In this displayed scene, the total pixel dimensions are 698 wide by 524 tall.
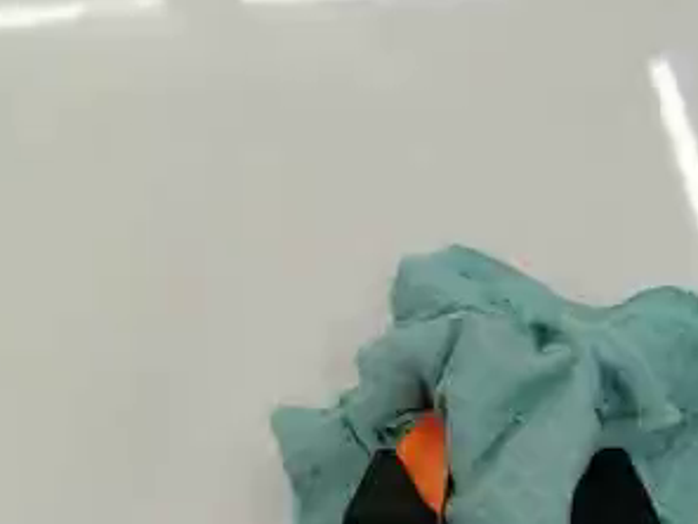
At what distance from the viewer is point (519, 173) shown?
0.960ft

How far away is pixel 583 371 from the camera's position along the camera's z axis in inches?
6.31

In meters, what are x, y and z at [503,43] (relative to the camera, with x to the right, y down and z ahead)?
(0.098, -0.137, 0.363)

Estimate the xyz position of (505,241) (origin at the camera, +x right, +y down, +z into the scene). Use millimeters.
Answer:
(75, -10, 267)

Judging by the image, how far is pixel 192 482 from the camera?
228mm

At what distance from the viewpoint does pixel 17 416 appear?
264mm

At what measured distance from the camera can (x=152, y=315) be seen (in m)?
0.284

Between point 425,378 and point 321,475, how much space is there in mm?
56

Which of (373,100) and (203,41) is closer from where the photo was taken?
(373,100)

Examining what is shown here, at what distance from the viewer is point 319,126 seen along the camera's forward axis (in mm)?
345

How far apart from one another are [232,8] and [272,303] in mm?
254

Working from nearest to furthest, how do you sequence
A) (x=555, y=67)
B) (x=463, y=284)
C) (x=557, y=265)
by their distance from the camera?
(x=463, y=284)
(x=557, y=265)
(x=555, y=67)

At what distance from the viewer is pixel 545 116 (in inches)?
12.42

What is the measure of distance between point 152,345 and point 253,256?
6.0 centimetres

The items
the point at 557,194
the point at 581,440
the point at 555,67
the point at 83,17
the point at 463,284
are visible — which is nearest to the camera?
the point at 581,440

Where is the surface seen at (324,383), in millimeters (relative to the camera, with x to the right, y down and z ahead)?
(-10, 51, 242)

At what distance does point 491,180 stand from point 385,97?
92mm

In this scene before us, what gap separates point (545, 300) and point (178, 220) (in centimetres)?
19.7

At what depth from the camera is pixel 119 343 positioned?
0.277 meters

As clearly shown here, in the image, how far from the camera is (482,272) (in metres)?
0.222

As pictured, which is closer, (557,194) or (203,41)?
(557,194)

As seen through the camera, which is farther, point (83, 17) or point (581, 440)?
point (83, 17)

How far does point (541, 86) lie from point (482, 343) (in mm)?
220
